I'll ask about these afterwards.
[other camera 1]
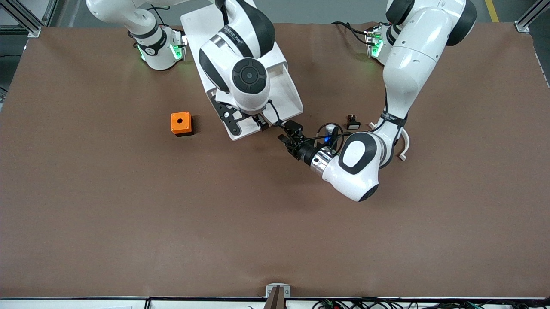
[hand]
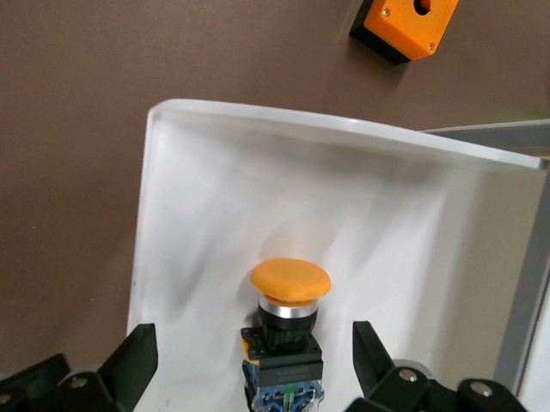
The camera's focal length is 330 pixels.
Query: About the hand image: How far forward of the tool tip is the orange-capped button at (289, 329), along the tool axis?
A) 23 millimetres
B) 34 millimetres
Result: A
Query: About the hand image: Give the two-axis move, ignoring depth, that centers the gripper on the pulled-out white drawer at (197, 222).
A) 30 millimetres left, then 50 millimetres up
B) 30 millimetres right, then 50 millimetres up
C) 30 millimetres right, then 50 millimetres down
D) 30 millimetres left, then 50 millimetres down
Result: A
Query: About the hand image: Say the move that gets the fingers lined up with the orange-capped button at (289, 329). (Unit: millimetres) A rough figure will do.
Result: 18 millimetres right, then 13 millimetres down
